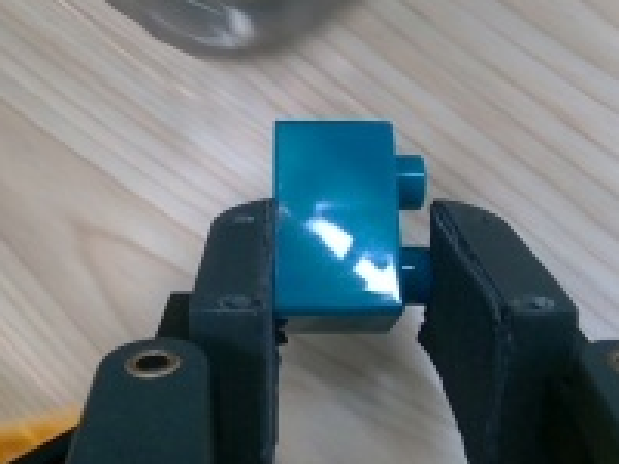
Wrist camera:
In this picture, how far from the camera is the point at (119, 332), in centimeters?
12.4 cm.

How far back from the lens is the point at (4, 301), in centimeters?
12.7 cm.

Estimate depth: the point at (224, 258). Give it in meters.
0.082 m.

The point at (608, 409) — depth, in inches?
2.5 in.

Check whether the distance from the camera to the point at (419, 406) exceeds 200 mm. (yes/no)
No.

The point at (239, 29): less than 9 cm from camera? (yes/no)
No.

